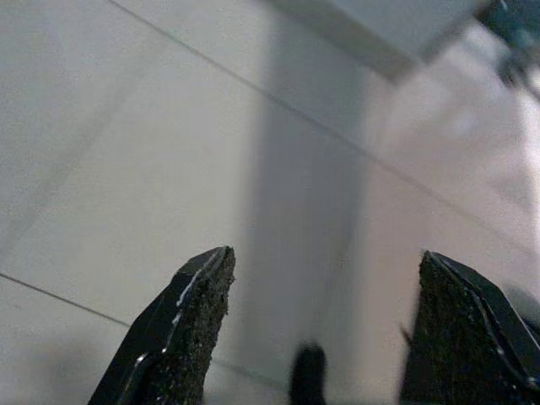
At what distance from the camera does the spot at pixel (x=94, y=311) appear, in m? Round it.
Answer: 0.57 metres
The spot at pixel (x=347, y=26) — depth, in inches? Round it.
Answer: 36 inches
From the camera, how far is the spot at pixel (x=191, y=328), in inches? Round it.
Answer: 3 inches
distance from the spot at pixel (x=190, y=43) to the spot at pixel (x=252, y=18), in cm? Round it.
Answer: 20 centimetres
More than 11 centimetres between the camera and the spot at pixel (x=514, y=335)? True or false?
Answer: false
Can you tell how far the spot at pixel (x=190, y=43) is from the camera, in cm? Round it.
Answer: 82 centimetres
